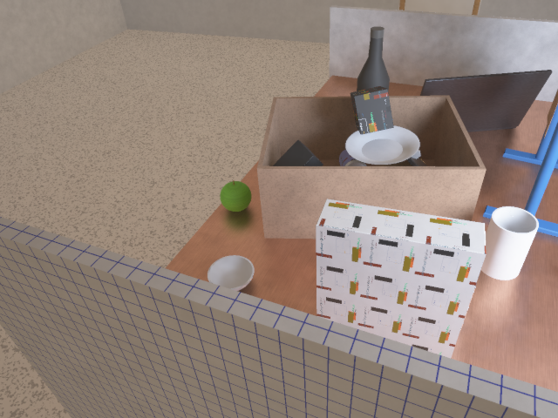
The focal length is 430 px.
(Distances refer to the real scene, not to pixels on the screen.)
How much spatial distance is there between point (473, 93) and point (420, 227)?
2.307ft

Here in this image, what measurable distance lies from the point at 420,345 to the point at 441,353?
0.096 ft

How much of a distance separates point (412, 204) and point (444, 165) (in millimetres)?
234

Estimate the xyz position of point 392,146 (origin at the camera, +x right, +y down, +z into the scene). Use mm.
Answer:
(238, -130, 900)

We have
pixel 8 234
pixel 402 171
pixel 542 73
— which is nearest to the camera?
pixel 8 234

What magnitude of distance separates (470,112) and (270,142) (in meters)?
0.559

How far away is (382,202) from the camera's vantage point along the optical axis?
804 mm

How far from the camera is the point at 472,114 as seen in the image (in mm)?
1109

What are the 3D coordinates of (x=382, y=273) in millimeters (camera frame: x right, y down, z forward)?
(126, 78, 523)

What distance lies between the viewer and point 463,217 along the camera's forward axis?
80.9cm

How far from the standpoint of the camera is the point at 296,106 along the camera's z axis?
101.4cm

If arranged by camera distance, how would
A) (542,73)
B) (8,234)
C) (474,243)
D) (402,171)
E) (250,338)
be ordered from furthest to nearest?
(542,73)
(402,171)
(474,243)
(8,234)
(250,338)

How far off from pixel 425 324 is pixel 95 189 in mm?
2289

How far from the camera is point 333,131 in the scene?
104.6 cm

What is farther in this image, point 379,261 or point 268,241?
point 268,241

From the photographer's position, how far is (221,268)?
0.814 meters

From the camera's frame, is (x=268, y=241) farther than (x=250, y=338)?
Yes

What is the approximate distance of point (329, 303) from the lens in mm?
592

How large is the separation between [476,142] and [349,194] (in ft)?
1.742

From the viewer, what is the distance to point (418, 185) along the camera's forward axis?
2.537 ft

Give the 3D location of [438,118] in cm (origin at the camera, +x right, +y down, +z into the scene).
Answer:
(37.1, -21.0, 99.9)

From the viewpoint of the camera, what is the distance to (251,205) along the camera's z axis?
3.203ft
